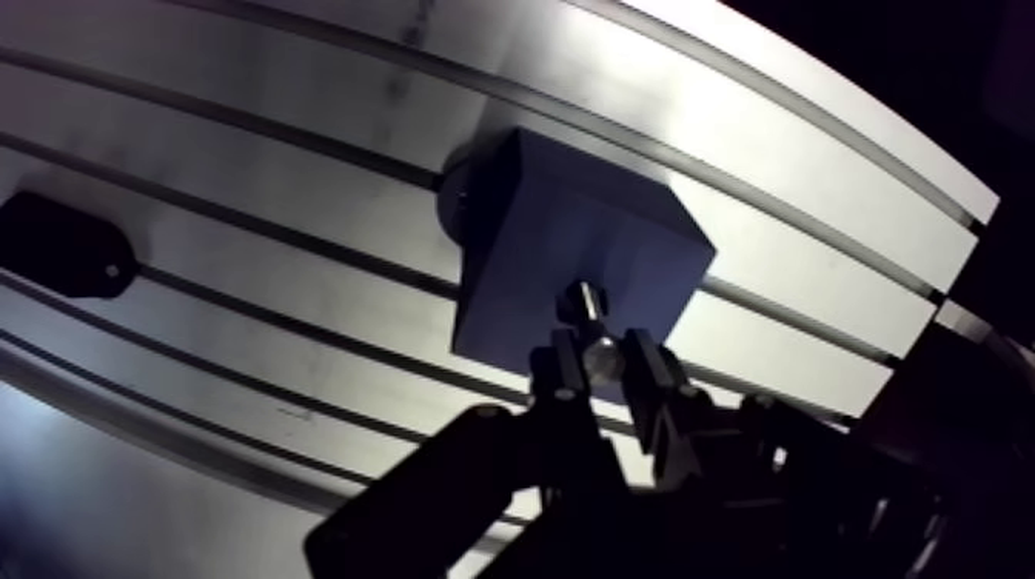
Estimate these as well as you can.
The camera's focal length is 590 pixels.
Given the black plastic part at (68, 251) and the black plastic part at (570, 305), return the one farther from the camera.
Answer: the black plastic part at (68, 251)
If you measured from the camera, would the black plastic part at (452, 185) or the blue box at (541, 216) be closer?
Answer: the blue box
